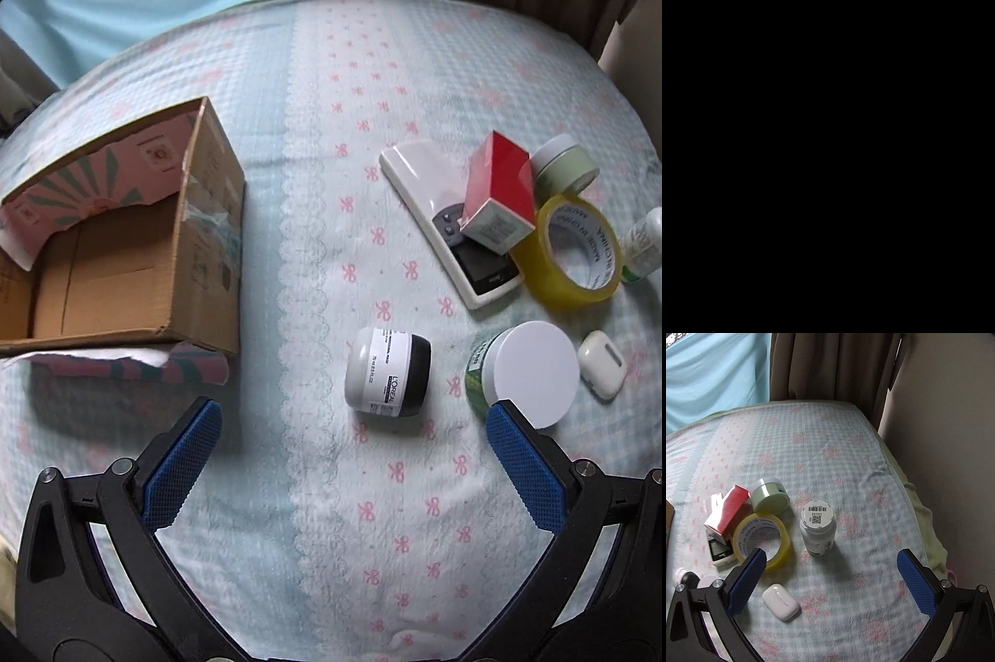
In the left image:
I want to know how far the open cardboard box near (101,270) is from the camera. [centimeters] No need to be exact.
26 centimeters.

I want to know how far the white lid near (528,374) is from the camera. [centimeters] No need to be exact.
16 centimeters.

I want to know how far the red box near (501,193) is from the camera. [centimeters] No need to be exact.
18 centimeters.

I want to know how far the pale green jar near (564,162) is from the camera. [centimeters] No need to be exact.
17 centimeters.

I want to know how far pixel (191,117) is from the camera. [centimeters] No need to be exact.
18 centimeters.

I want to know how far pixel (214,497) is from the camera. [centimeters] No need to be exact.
21 centimeters.

